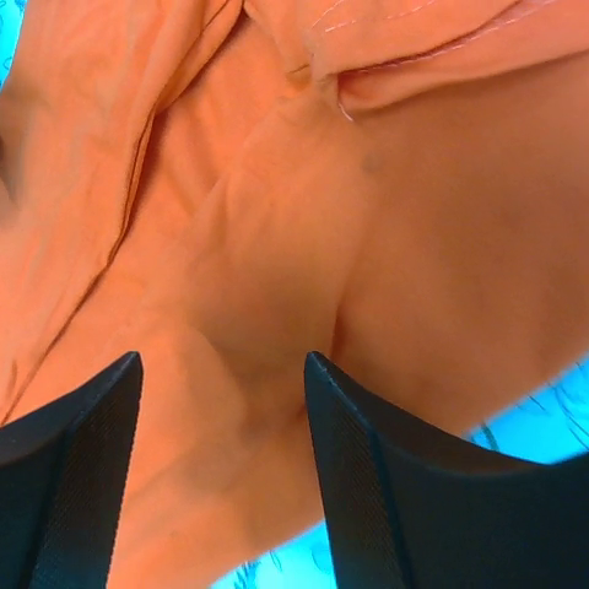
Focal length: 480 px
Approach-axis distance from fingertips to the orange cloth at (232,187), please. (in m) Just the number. 0.055
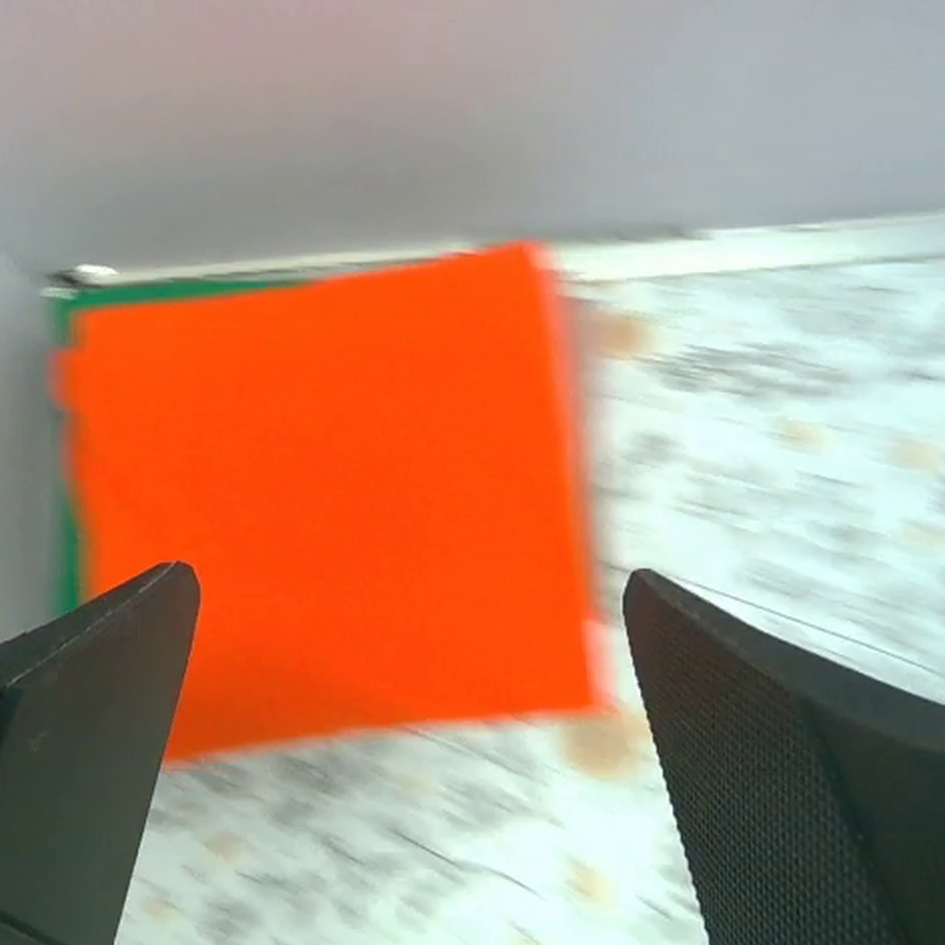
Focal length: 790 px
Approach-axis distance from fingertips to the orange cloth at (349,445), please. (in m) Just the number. 0.164
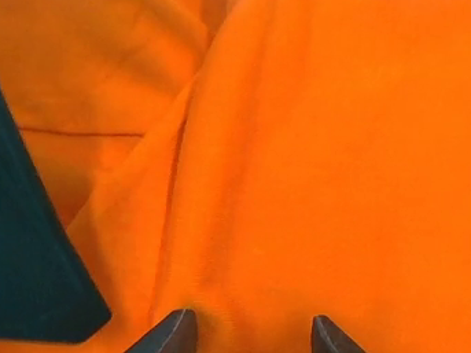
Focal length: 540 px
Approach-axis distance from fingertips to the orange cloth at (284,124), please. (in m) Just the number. 0.045
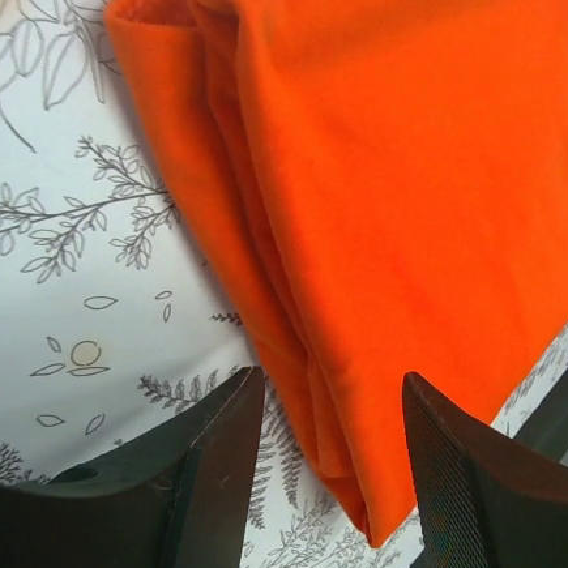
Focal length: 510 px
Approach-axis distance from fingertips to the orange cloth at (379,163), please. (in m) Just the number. 0.062
